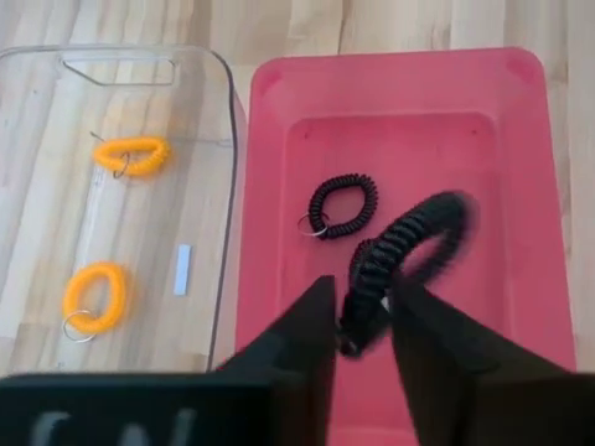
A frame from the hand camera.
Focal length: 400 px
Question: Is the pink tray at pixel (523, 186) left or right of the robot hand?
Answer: right

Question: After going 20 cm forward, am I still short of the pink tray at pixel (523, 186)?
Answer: No

